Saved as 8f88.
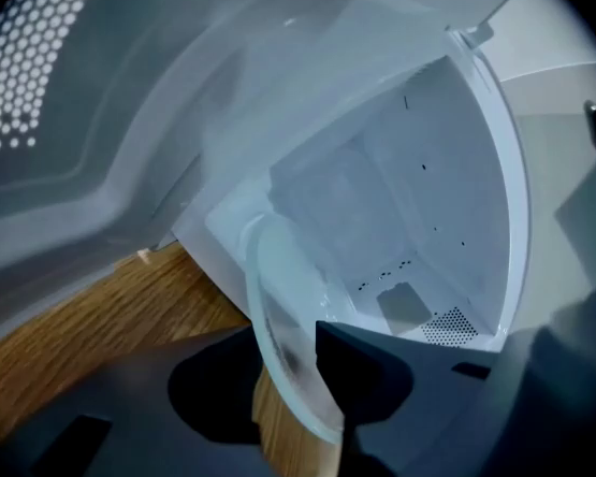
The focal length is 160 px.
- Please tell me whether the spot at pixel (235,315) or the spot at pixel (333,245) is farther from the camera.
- the spot at pixel (333,245)
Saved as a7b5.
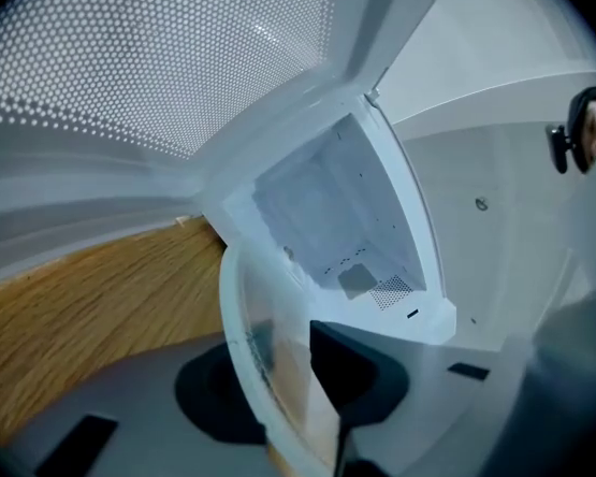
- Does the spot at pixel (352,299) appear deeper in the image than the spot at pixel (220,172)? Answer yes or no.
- yes
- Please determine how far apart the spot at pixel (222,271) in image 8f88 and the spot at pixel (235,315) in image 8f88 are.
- 5 cm
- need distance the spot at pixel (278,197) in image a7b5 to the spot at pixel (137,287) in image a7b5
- 35 cm
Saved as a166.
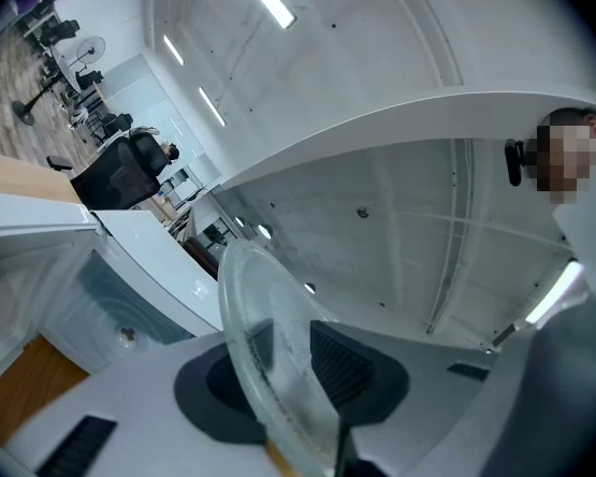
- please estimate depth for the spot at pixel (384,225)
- 239 cm
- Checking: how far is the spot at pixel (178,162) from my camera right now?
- 351 cm
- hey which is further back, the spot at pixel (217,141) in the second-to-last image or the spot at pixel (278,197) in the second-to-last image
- the spot at pixel (278,197) in the second-to-last image
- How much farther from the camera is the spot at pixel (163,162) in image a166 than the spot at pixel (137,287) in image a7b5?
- 79 cm
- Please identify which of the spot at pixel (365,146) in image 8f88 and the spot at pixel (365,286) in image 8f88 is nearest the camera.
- the spot at pixel (365,146) in image 8f88
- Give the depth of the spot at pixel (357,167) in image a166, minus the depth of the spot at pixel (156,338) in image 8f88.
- 199 cm
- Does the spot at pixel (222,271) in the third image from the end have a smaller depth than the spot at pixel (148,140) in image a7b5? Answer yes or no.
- no
